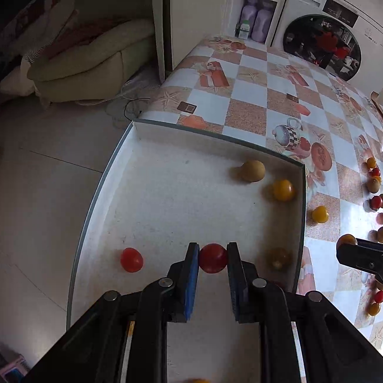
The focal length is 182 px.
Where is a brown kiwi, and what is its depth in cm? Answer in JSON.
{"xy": [252, 170], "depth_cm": 19.2}
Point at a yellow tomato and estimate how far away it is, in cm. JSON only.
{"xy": [283, 190], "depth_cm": 19.2}
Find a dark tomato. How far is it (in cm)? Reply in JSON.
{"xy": [279, 258], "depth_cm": 16.8}
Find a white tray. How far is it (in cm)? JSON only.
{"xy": [152, 129], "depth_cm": 19.3}
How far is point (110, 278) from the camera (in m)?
0.155
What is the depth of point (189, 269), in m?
0.091
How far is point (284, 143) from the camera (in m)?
0.243
